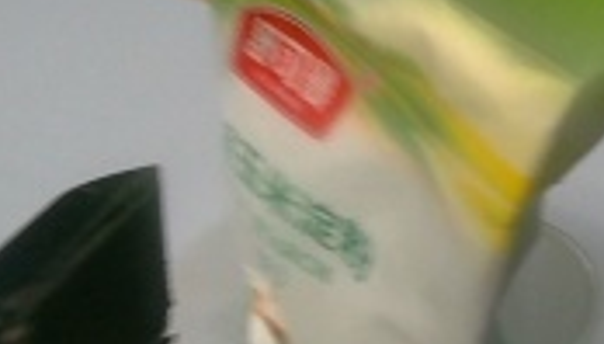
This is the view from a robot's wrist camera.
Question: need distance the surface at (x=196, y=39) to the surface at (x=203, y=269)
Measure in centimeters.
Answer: 18.5 centimeters

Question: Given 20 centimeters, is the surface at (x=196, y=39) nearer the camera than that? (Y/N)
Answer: N

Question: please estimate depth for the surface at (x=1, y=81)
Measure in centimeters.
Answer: 48.3 centimeters

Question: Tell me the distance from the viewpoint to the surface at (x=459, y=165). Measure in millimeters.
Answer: 119 millimeters

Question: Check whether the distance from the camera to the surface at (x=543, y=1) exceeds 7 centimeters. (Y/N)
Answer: Y

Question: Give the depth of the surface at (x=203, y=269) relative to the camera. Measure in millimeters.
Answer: 337 millimeters

